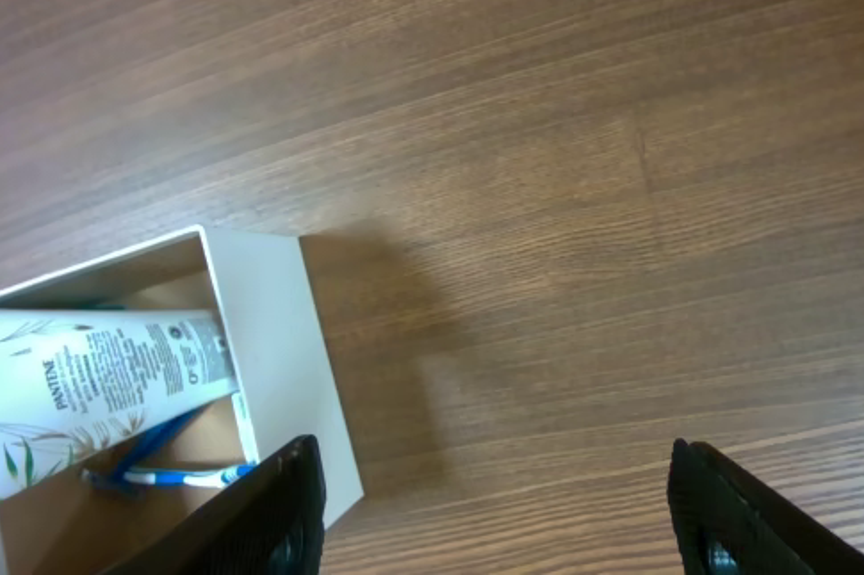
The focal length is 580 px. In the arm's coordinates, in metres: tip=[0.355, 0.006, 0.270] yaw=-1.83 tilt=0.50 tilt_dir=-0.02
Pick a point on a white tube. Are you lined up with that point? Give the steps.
White tube: pixel (66, 380)
Going straight down, the gripper lands at: (569, 330)
Offset right in the image ≈ -0.204 m
Offset up in the image ≈ -0.011 m
Image right, in the arm's axes = (cos(yaw), sin(yaw)) = (cos(-1.83), sin(-1.83)) = (-0.256, -0.967)
Image up, in the arm's axes = (-sin(yaw), cos(yaw)) = (0.967, -0.256)
Move = offset right × image right + offset up × image up = -0.204 × (-0.256, -0.967) + (-0.011) × (0.967, -0.256) = (0.042, 0.200) m
Target = tip + move = (0.355, 0.006) + (0.042, 0.200) = (0.397, 0.206) m
Length of the move = √(0.042² + 0.200²) = 0.204 m
Lined up (within 0.02 m)? 0.204 ≥ 0.02, so no
